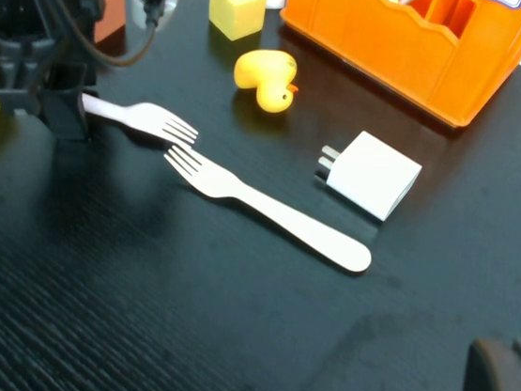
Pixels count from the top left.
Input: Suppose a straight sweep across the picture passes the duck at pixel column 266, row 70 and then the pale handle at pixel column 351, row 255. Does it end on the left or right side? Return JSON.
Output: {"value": "right"}
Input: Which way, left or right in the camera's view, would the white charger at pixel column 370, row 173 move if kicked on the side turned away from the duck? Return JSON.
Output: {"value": "left"}
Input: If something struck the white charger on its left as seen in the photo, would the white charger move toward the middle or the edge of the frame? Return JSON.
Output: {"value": "the edge"}
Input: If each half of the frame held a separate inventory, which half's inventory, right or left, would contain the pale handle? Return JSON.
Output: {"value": "right"}
